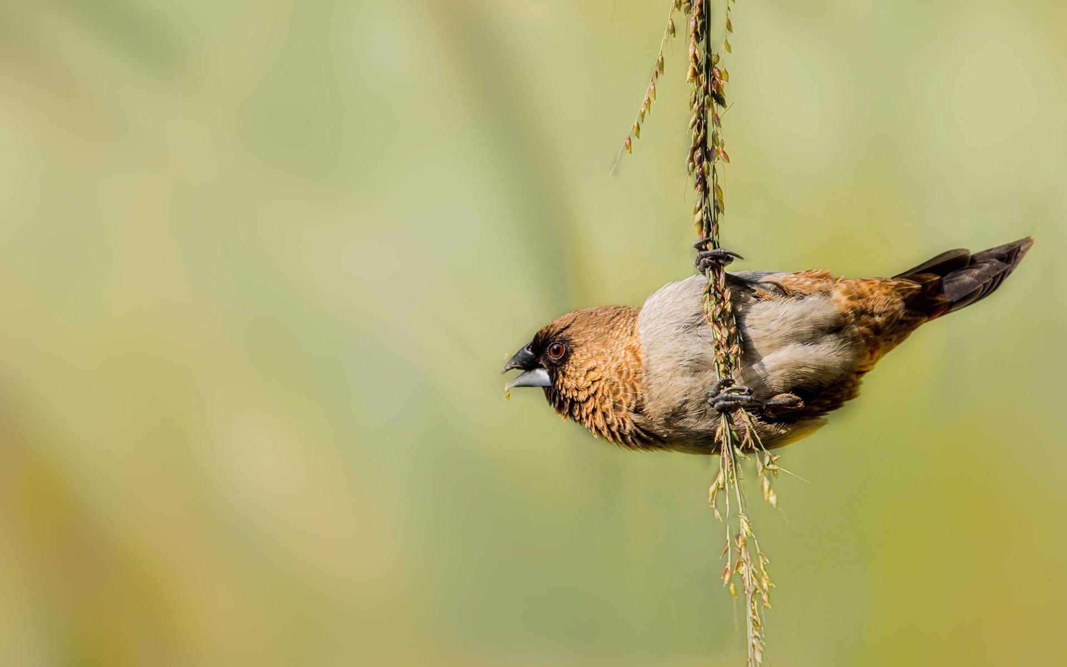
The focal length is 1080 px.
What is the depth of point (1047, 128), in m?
0.276
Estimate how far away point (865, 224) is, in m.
0.283
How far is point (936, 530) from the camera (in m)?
0.285
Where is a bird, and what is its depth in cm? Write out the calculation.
Location: (773, 365)
Endpoints: (508, 391), (1028, 250)
Span in pixels = √((1028 − 508)² + (391 − 250)²) = 539 px
True span ≈ 10.4 cm
Distance from the camera = focal length × true span / span in pixels = 1080 × 10.4 / 539 = 20.8 cm
